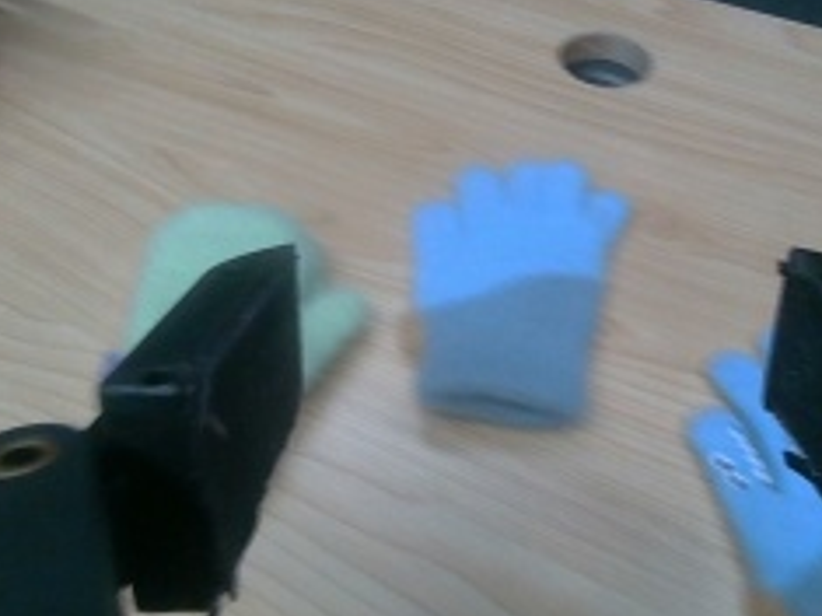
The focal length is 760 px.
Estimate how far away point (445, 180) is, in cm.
34.2
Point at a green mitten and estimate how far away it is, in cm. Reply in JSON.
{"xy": [208, 236], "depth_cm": 28.3}
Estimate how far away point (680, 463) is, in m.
0.255
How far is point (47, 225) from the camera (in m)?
0.320
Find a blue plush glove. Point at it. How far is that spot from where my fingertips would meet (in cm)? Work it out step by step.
Where the fingertips would meet: pixel (520, 309), depth ≈ 11.2 cm
Blue plush glove: pixel (515, 243), depth ≈ 30.4 cm
Forward = object depth - fingertip depth = 30.4 - 11.2 = 19.2 cm
Right of the fingertips ≈ 1.3 cm
Down from the fingertips ≈ -1.5 cm
Total distance = sqrt(forward^2 + right^2 + down^2) = sqrt(19.2^2 + 1.3^2 + (-1.5)^2) = 19.3 cm
